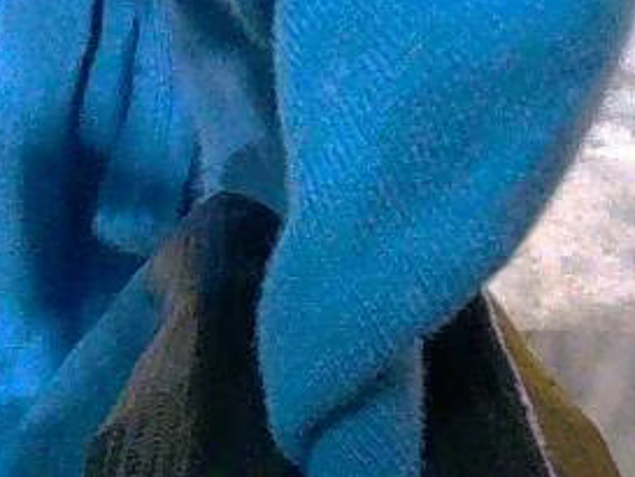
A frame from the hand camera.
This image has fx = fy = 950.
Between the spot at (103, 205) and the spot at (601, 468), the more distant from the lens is the spot at (103, 205).
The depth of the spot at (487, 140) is six centimetres.
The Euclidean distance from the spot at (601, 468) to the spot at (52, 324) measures eight centimetres.
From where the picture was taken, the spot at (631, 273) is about one hundred five centimetres away.
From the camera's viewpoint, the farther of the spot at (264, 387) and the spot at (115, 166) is the spot at (115, 166).
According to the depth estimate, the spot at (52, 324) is twelve centimetres from the camera.
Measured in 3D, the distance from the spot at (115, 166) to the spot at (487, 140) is seven centimetres.
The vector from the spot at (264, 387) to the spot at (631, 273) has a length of one hundred five centimetres.
